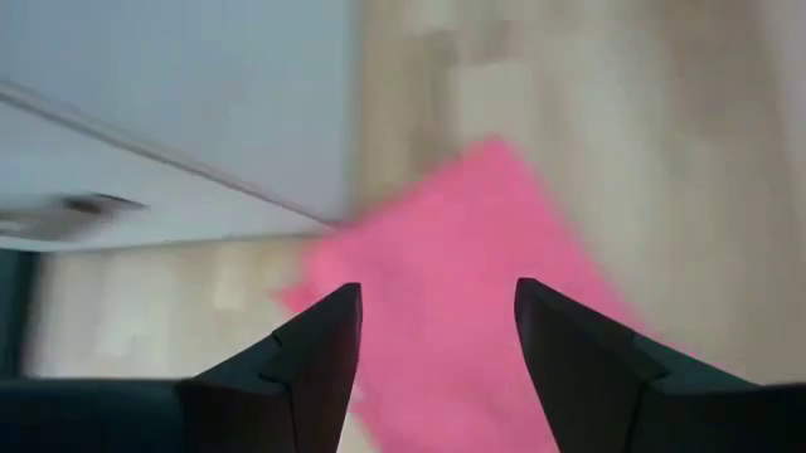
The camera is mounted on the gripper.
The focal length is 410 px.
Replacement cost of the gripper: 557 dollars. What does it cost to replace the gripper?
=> Replacing the gripper costs 557 dollars.
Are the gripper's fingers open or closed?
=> The gripper's fingers are open, with a wide gap between them.
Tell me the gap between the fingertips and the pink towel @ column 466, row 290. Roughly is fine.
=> ~13 cm
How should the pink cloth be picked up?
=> Pinch a fold or edge of the cloth gently and lift it slowly so it doesn't slip or snag.
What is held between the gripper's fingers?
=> Nothing that can be seen
